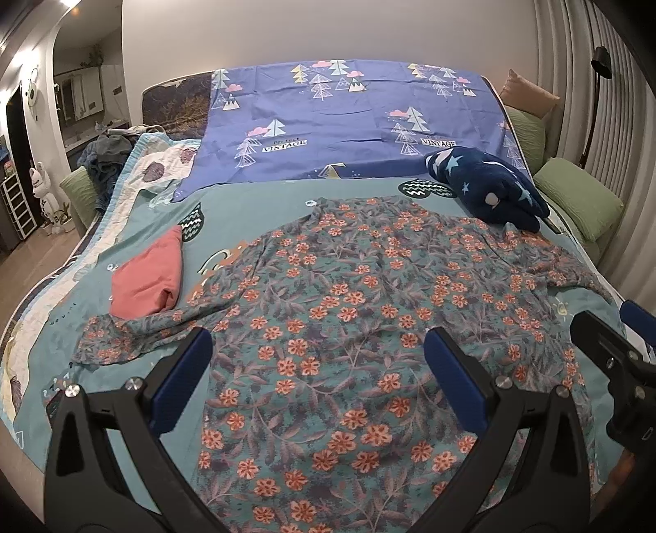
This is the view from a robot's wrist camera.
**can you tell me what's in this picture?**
black gripper arms with blue pads reach over a bed where a floral garment is spread out, with a folded pinkish-red cloth and a bundled navy star-print cloth nearby.

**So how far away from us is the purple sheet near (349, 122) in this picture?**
Looks like 87.6 centimeters.

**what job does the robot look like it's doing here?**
it looks like it's folding clothes laid out on a bed.

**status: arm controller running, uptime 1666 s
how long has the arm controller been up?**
the arm controller has been up for 1666 s.

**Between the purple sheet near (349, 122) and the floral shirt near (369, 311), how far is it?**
Straight line: 85.2 centimeters.

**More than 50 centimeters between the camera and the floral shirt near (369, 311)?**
No.

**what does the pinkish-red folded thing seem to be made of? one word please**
fabric

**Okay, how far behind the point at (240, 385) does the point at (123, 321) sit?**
by 12.1 centimeters

